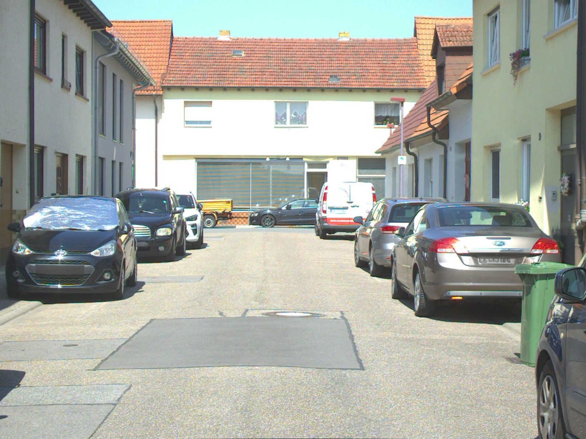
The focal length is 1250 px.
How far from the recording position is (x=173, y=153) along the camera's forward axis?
59339 mm

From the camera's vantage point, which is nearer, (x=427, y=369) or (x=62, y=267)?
(x=427, y=369)

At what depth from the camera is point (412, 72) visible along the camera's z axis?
198 ft

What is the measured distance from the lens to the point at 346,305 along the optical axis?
1691 centimetres

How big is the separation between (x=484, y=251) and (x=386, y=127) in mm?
44845

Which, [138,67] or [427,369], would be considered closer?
[427,369]

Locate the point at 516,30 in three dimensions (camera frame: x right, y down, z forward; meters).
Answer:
(4.46, -3.76, 25.04)

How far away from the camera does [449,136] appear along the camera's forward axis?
32.8m

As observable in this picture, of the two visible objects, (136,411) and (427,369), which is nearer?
(136,411)

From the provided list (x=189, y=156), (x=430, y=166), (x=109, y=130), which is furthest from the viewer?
(x=189, y=156)

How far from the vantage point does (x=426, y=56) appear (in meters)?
61.6

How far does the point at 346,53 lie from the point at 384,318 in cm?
4774

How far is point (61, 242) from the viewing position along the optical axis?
17.6 metres

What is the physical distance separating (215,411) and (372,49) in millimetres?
54974

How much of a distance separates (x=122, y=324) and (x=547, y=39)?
35.5ft

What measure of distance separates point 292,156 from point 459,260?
44855mm

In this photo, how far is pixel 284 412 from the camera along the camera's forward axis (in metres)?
8.57

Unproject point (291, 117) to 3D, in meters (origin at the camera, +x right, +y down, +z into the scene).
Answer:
(-0.06, -5.15, 63.46)

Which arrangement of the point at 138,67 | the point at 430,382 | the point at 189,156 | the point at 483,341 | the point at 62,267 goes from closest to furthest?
1. the point at 430,382
2. the point at 483,341
3. the point at 62,267
4. the point at 138,67
5. the point at 189,156

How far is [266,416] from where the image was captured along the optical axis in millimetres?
8421

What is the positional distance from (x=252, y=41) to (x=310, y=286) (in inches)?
1738

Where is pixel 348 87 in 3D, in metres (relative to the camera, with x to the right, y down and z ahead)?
(2.64, -6.17, 59.21)

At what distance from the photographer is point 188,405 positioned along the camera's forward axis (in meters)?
8.97
